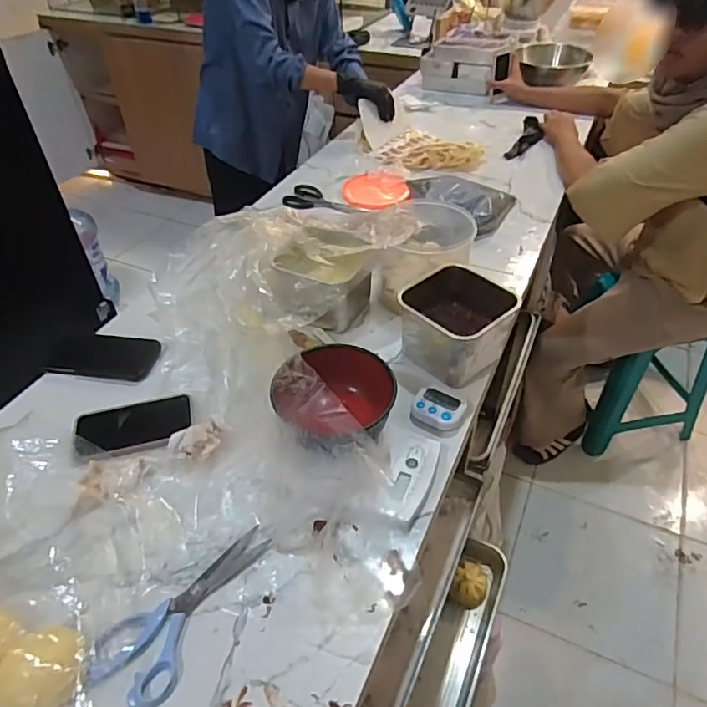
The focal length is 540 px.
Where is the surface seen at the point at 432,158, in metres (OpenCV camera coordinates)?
(0.186, -0.461, 1.274)

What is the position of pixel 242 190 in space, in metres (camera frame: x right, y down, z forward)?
(-0.331, -0.488, 1.611)

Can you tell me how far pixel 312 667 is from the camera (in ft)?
1.671

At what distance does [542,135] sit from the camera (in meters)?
1.365

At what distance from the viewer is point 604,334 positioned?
4.426 feet

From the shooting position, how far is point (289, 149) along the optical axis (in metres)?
1.621

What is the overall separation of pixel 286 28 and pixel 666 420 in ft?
5.129

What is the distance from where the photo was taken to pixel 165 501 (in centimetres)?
62.3

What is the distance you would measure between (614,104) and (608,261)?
426mm

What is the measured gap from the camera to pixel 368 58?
177.1 cm

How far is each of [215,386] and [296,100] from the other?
1095 mm

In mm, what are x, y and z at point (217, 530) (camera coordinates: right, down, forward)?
(-153, 199, 607)

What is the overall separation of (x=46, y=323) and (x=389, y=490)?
137.4 centimetres

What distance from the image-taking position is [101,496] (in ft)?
2.013

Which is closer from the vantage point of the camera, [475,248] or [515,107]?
[475,248]

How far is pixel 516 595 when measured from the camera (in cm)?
141.1

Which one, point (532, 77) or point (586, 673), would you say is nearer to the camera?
point (586, 673)

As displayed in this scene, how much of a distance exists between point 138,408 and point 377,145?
948 mm

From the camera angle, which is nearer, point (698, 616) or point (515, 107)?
point (698, 616)

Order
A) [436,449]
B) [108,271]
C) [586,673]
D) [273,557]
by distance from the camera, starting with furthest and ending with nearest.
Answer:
[108,271]
[586,673]
[436,449]
[273,557]

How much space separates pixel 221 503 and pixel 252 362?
172 millimetres

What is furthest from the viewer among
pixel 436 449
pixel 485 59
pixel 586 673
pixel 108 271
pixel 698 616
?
pixel 108 271

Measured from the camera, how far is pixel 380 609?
1.806 ft
